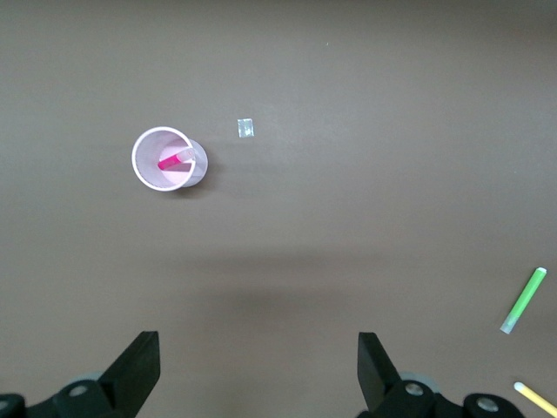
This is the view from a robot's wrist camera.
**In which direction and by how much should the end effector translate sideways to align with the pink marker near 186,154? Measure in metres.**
Around 0.124 m to the left.

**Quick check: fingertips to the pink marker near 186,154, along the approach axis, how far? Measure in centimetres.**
32.3 cm more.

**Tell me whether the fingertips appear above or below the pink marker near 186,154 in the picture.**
The fingertips appear below the pink marker near 186,154 in the picture.

